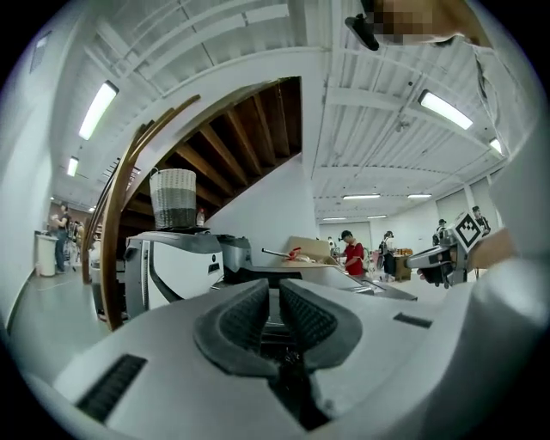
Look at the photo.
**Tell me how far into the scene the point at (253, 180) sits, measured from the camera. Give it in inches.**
80.3 in.

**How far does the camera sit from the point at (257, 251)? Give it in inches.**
75.1 in.

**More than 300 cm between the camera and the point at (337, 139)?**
No.

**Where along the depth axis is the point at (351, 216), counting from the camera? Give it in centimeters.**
481.0 cm.

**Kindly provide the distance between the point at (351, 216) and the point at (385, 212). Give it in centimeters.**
188.0 cm.

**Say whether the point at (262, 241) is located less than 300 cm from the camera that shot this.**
Yes.

